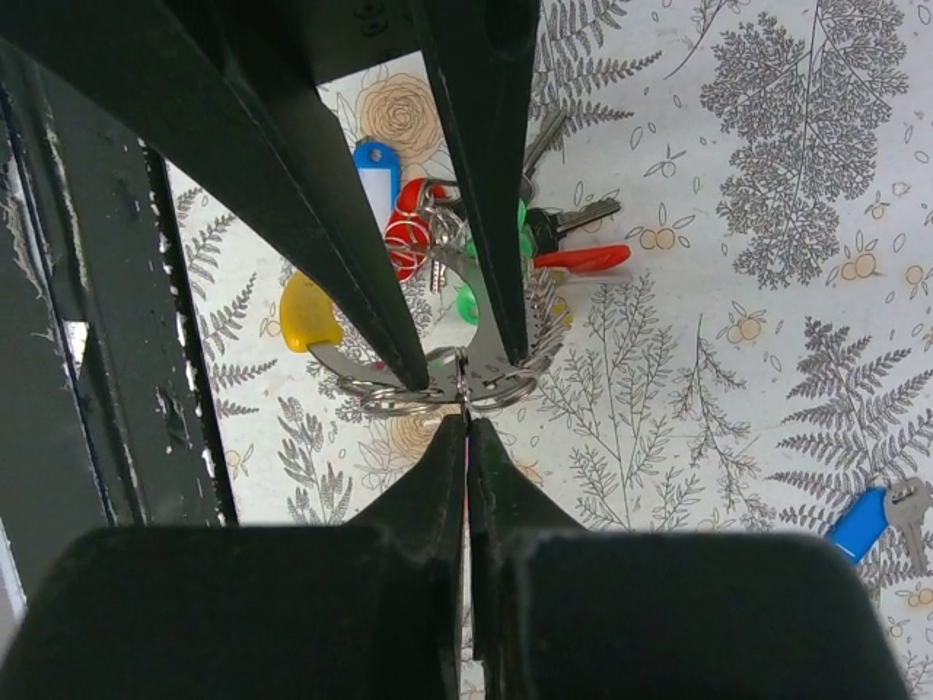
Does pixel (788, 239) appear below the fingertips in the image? Nope
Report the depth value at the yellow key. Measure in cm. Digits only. 16.0
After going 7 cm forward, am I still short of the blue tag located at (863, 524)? Nope
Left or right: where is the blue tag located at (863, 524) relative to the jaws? right
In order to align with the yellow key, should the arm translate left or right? left
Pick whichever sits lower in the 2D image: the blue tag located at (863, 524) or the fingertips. The blue tag located at (863, 524)
